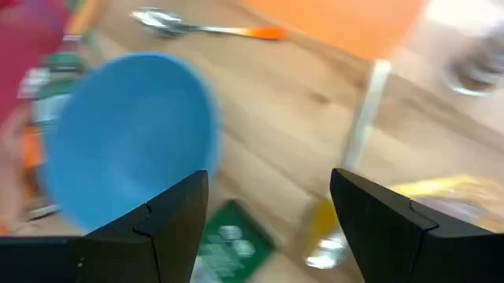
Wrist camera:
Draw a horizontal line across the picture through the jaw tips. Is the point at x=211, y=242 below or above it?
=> below
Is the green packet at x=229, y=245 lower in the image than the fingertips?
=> yes
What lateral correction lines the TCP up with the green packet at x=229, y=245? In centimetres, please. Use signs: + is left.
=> 2.8
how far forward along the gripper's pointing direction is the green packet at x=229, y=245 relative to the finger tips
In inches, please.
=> 2.6
